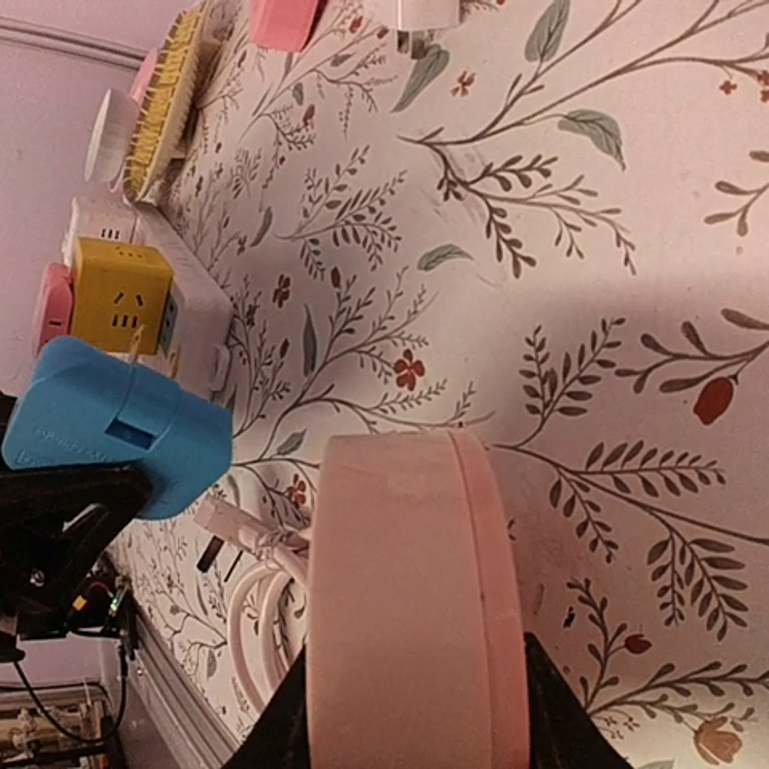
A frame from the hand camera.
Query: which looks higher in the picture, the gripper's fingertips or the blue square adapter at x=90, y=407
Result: the blue square adapter at x=90, y=407
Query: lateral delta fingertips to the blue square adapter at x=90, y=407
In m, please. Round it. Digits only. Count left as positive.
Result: 0.09
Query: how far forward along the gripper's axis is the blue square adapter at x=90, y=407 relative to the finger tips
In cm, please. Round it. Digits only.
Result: 5
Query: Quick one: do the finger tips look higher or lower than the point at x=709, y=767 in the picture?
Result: higher
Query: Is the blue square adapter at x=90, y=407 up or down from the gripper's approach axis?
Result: up
